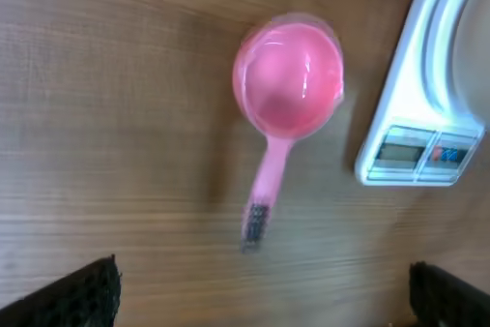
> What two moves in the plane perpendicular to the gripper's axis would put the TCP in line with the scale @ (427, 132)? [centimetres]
14.4 centimetres to the right, then 2.7 centimetres down.
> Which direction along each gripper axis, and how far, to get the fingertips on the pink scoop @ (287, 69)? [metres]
0.011 metres to the right, then 0.036 metres up, then 0.159 metres forward.
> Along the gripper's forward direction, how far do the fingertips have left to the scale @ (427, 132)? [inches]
8.0 inches.
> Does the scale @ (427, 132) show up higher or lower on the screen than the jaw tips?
Higher.
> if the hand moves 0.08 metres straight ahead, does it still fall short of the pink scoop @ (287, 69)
Yes.
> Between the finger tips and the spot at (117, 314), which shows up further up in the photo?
The finger tips.
